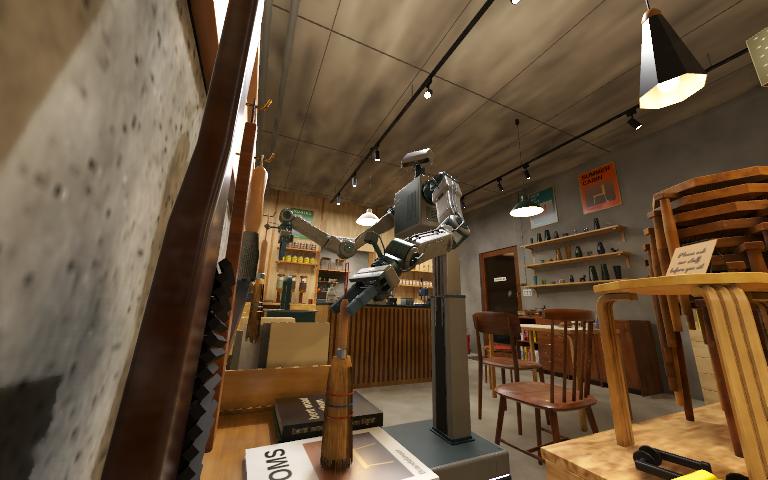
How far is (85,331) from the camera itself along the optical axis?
150mm

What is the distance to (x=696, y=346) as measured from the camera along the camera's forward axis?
2.619m

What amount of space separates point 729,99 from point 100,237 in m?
5.085

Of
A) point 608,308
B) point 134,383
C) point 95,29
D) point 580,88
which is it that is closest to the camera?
point 134,383

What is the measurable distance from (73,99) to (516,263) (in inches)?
230.04

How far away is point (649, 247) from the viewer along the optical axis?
1038mm

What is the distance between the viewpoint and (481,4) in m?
2.176

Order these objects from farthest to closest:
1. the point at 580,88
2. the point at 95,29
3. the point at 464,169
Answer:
1. the point at 464,169
2. the point at 580,88
3. the point at 95,29

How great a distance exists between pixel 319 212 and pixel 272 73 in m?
3.324

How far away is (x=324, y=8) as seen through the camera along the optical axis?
223.7 cm

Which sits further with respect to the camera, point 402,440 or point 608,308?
point 402,440

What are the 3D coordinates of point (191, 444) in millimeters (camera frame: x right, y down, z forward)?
(-88, 94, 129)

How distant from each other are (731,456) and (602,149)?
14.324 ft

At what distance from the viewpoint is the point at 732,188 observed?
0.863m

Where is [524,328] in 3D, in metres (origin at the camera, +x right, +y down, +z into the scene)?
(1.306, 0.822, 2.610)

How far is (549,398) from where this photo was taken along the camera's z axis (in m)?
1.336

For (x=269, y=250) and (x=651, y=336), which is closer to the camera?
(x=651, y=336)

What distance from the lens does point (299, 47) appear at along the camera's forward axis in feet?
8.458

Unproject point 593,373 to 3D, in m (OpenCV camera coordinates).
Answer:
(2.593, 1.652, 3.476)

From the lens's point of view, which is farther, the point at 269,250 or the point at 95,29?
the point at 269,250

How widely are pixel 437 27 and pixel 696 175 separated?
11.167 ft

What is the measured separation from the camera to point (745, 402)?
0.514m

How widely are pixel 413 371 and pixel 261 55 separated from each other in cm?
364.0
